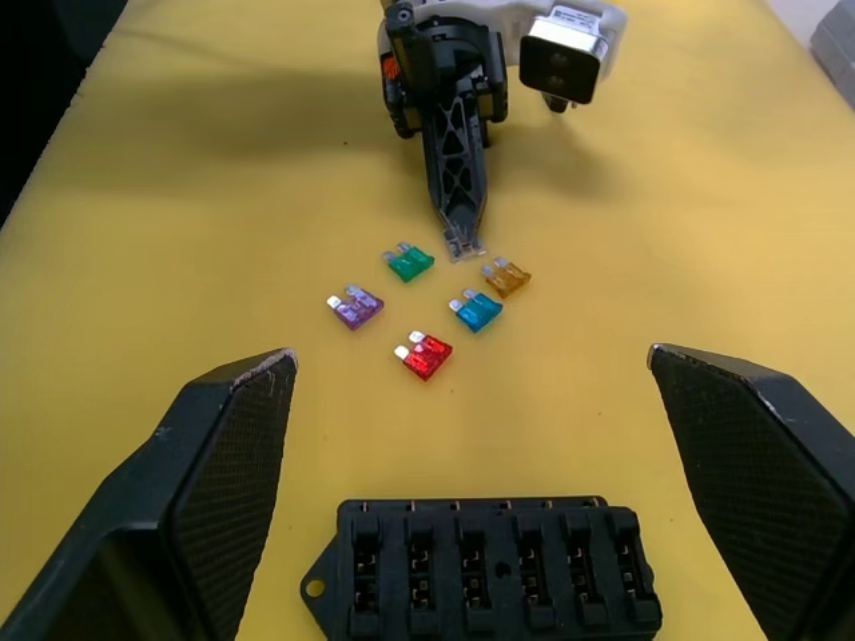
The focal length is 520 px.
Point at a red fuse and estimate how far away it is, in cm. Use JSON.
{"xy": [425, 353], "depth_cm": 20.9}
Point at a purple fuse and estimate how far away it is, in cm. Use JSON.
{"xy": [357, 307], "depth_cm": 22.2}
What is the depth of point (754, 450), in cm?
7.2
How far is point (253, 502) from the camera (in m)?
0.079
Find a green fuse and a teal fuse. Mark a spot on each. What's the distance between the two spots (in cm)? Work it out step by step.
Green fuse: at (410, 262), depth ≈ 24.0 cm
Teal fuse: at (477, 311), depth ≈ 22.2 cm
Gap across the image ≈ 3.7 cm
Depth gap = 24.0 - 22.2 = 1.8 cm
Straight-line distance = √(gap across the image² + depth gap²) = √(3.7² + 1.8²) = 4.1 cm
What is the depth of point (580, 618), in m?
0.146
